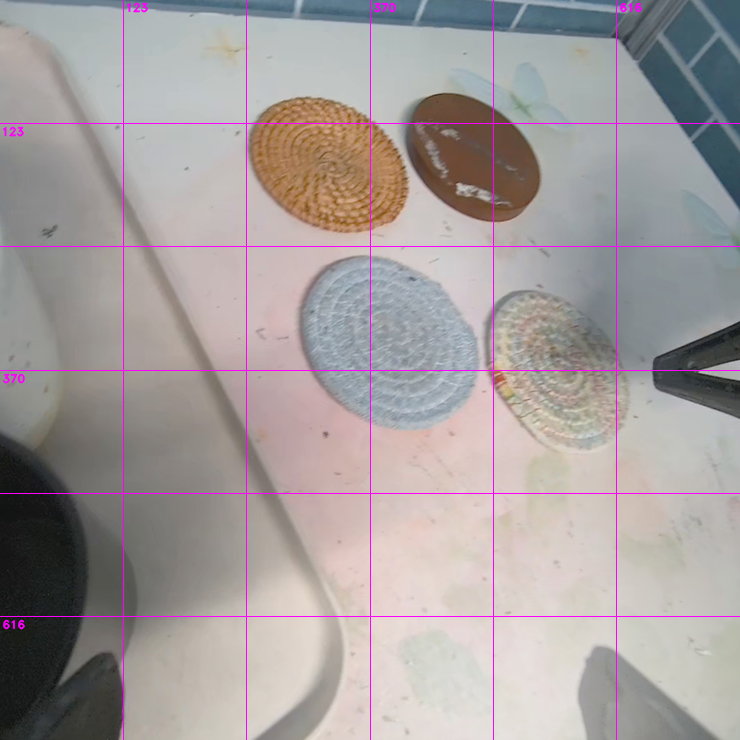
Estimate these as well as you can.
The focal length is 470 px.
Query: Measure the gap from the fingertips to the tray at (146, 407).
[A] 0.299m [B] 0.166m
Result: B
